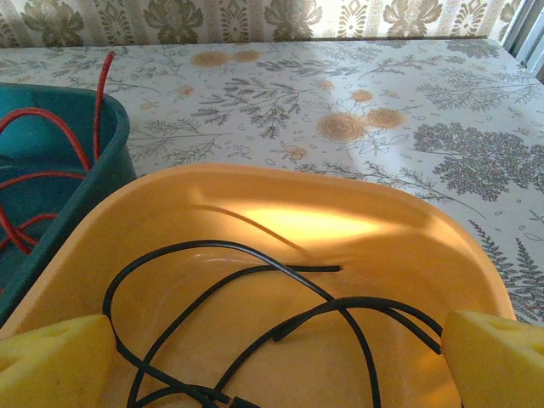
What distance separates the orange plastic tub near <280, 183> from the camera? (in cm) 15.2
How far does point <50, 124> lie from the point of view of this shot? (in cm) 22.0
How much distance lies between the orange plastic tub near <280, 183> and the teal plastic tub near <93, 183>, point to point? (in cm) 8.5
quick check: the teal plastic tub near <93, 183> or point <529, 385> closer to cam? point <529, 385>
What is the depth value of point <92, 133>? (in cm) 21.7
